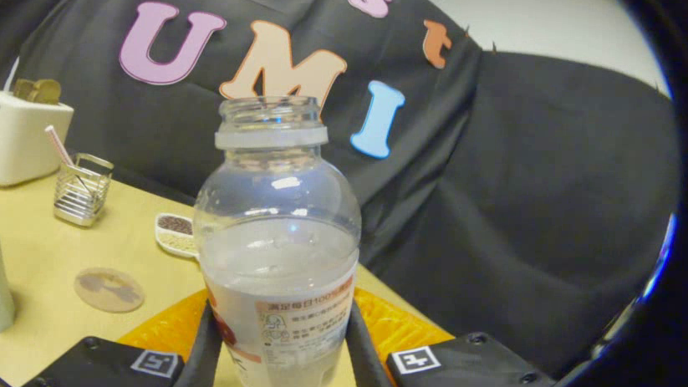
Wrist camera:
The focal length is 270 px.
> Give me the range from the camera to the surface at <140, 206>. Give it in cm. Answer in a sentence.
The distance between the lens and the surface at <140, 206> is 42.1 cm.
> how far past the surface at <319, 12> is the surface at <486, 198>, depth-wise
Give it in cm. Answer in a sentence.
Subtracting the depth of the surface at <319, 12> from that of the surface at <486, 198> gives 16.8 cm.
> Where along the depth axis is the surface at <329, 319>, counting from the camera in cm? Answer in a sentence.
In this image, the depth of the surface at <329, 319> is roughly 9.9 cm.
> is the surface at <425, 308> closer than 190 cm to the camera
yes
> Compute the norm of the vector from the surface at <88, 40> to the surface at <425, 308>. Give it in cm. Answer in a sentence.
The vector from the surface at <88, 40> to the surface at <425, 308> has a length of 152.7 cm.
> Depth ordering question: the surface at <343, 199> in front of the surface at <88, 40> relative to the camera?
yes
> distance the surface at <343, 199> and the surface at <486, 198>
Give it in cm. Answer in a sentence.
The distance from the surface at <343, 199> to the surface at <486, 198> is 94.8 cm.
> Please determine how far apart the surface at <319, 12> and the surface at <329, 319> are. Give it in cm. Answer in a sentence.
The Euclidean distance from the surface at <319, 12> to the surface at <329, 319> measures 98.0 cm.
